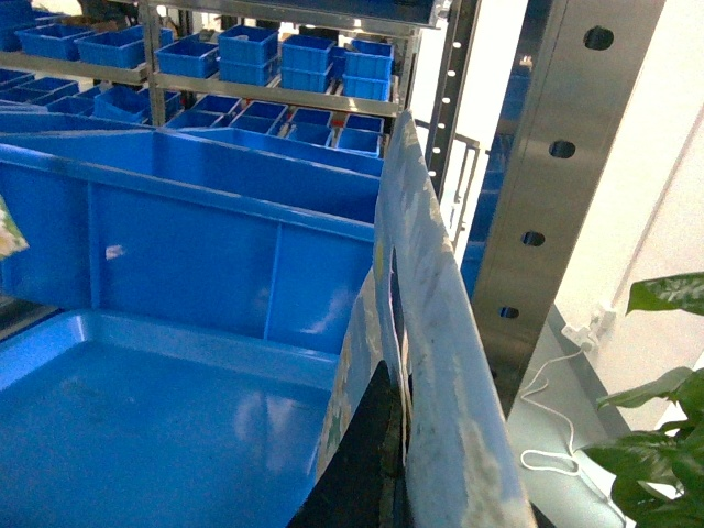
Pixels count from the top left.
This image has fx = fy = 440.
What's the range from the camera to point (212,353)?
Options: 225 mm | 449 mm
449 mm
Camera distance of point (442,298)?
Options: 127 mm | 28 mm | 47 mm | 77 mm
77 mm
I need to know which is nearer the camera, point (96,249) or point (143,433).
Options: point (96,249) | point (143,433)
point (143,433)
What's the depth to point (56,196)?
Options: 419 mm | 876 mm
419 mm
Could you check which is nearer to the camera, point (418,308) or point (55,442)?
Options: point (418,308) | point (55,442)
point (418,308)
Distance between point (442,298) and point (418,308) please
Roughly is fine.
6 mm
